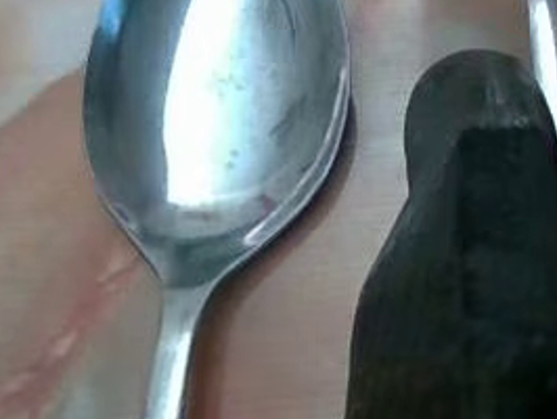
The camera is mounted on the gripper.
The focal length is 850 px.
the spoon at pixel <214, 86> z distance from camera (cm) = 11.8
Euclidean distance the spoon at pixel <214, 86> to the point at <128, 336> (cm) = 3.7
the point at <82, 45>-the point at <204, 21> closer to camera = point at <204, 21>
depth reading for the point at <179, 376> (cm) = 11.7
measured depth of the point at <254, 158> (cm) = 11.8
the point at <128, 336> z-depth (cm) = 12.4
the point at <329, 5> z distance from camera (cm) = 12.8
